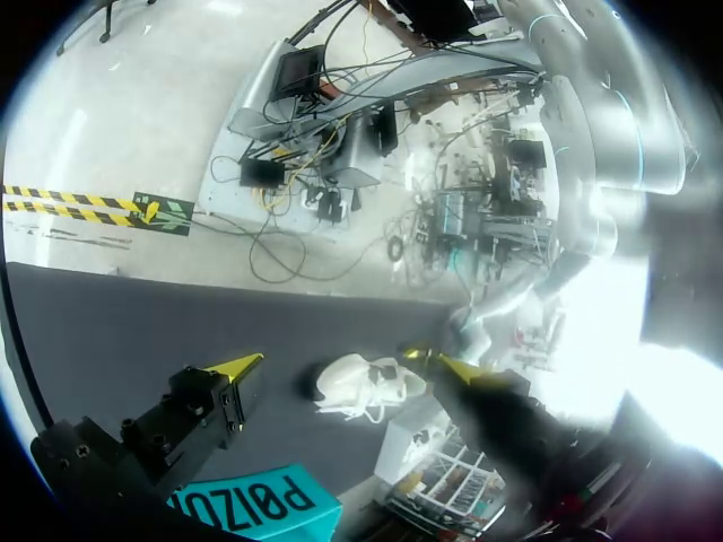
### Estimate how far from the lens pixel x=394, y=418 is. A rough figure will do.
Depth: 67 cm.

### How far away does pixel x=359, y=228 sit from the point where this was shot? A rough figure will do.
About 152 cm from the camera.

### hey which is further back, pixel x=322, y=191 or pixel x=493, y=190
pixel x=493, y=190

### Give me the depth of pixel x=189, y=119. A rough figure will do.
70 cm or so.

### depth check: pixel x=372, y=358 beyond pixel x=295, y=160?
No

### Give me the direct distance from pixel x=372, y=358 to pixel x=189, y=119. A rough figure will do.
Around 119 cm, point to point.

